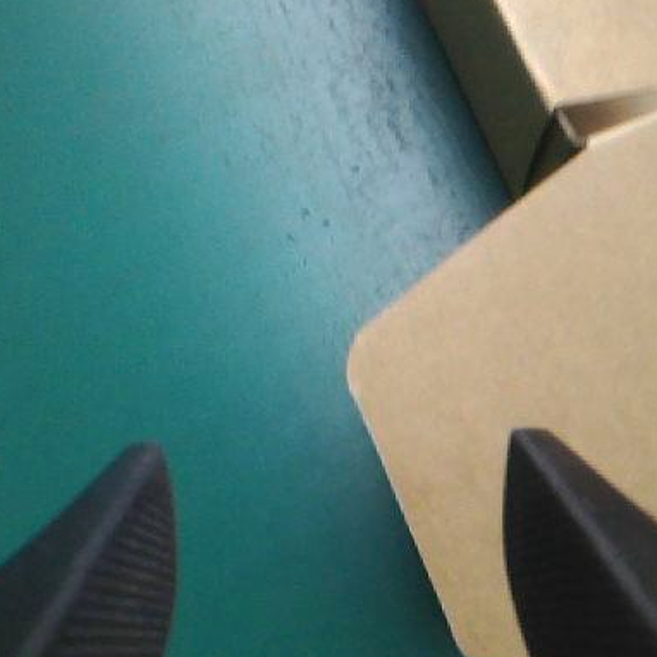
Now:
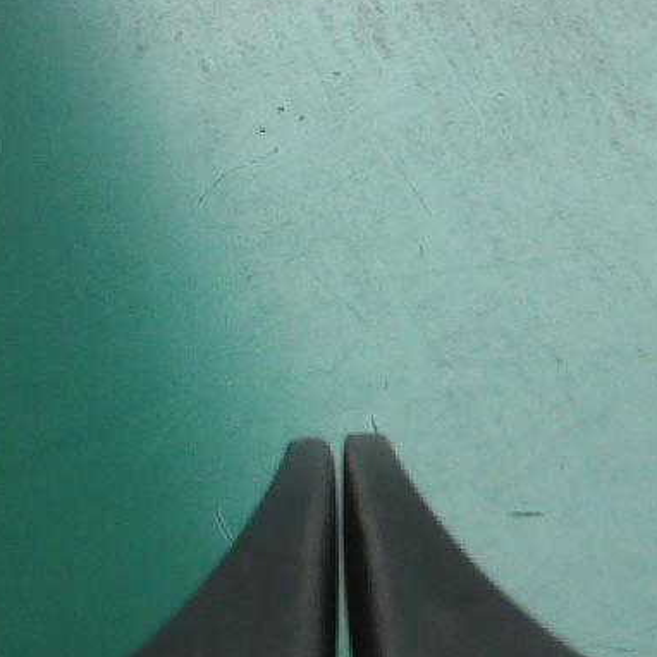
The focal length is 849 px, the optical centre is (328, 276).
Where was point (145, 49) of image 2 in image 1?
[164, 135]
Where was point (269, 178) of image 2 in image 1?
[300, 295]
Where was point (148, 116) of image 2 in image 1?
[179, 221]
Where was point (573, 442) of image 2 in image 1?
hidden
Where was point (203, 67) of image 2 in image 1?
[224, 160]
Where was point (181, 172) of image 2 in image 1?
[219, 290]
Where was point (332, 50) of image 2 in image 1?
[347, 137]
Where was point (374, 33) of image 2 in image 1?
[386, 114]
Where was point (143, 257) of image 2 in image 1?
[197, 385]
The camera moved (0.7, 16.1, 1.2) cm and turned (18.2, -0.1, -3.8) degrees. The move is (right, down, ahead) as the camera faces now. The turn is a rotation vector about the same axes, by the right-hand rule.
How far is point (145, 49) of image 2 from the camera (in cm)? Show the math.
Same point in image 1: (164, 135)
Lens distortion: small
With the camera's turn undone = (164, 135) rotated by (-18.2, 0.1, 3.8) degrees = (167, 396)
Parallax in y = 396 - 49 = 347 px
Pixels from centre = 396 - 276 = 120 px
Depth = (focal length * move down - pixels from centre * move ahead) / parallax = (849 * 16.1 - 120 * 1.2) / 347 = (13668.9 - 144) / 347 = 13524.9 / 347 = 39.0 cm
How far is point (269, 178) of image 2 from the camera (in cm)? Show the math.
Same point in image 1: (300, 295)
Lens distortion: small
With the camera's turn undone = (300, 295) rotated by (-18.2, 0.1, 3.8) degrees = (289, 574)
Parallax in y = 574 - 178 = 396 px
Pixels from centre = 574 - 276 = 298 px
Depth = (focal length * move down - pixels from centre * move ahead) / parallax = (849 * 16.1 - 298 * 1.2) / 396 = (13668.9 - 357.6) / 396 = 13311.3 / 396 = 33.6 cm
